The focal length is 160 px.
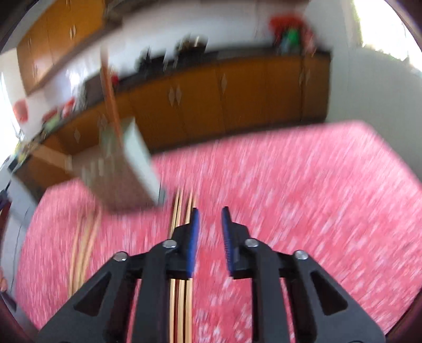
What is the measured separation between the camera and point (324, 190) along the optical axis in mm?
237

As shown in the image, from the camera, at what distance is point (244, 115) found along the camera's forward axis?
1398 millimetres

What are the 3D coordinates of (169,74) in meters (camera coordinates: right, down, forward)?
(-0.329, -0.762, 1.093)

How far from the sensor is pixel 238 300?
0.149 metres

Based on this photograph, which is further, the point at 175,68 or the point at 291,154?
the point at 175,68

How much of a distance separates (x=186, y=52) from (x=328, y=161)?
1.426 metres

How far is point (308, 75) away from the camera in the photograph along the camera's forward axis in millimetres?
1125

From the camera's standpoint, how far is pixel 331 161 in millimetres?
283

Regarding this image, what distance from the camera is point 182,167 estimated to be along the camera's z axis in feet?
1.158

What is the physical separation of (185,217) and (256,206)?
0.114 metres

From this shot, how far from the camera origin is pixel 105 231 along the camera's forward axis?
0.254 meters

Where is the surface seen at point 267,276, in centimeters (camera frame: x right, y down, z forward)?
(2.3, 4.3, 5.4)

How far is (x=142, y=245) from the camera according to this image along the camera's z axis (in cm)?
22.6

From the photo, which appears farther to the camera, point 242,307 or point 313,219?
point 313,219

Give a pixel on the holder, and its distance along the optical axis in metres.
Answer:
(124, 169), 0.202 metres

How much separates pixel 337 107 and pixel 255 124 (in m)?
0.926

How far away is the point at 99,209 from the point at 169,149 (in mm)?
1307

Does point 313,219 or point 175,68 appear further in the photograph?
point 175,68
